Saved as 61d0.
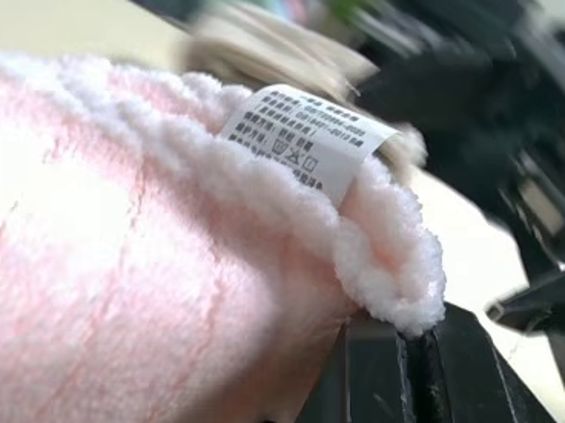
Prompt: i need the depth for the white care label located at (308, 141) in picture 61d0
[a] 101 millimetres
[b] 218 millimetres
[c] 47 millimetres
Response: a

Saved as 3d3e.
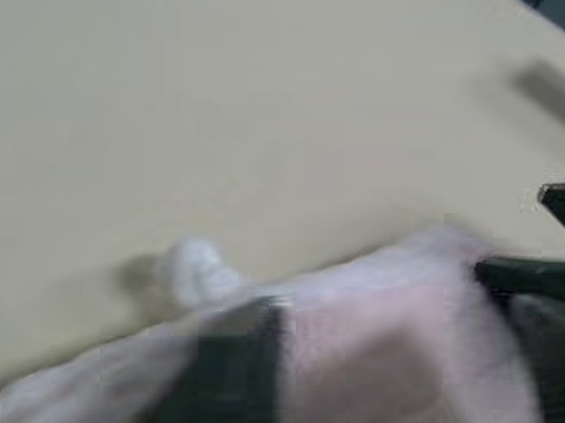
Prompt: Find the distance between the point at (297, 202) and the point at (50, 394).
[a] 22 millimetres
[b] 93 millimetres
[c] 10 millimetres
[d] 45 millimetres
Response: b

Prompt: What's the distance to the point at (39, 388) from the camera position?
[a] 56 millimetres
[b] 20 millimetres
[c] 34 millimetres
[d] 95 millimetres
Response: d

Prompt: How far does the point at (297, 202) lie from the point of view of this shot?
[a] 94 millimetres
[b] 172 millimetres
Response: b

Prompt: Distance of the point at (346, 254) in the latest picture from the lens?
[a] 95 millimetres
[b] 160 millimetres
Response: b

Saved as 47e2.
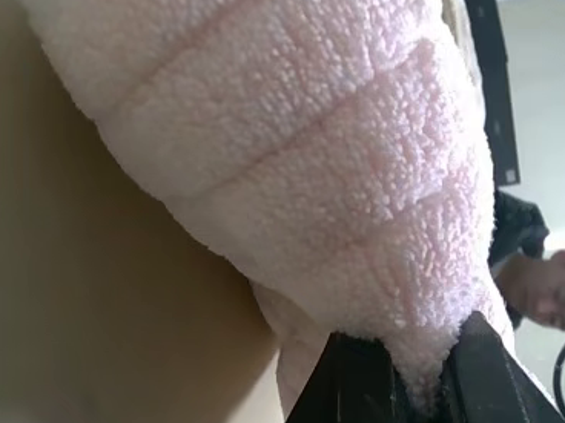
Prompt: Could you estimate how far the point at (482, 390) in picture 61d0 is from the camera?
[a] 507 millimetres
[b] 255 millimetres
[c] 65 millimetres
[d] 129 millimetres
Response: c

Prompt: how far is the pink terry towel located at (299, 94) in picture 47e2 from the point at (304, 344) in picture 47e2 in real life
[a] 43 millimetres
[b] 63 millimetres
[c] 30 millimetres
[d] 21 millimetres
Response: a

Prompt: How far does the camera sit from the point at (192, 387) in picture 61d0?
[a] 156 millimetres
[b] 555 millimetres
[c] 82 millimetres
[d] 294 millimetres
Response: c

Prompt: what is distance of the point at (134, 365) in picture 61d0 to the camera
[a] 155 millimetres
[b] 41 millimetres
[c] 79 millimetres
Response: c

